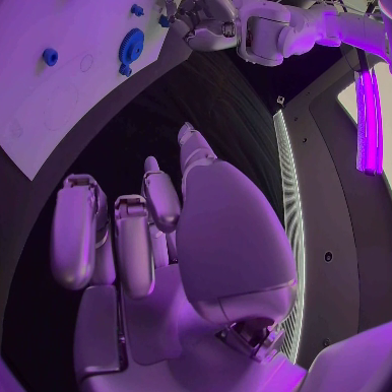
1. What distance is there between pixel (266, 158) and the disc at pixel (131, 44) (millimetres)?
roughly 1739mm
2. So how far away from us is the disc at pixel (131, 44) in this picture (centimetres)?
roughly 16.0cm
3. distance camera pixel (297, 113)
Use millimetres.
roughly 1989mm
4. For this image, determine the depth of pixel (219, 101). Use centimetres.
roughly 123.0cm
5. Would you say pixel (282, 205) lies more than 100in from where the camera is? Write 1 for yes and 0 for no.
0
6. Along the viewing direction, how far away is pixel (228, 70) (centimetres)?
roughly 183.7cm
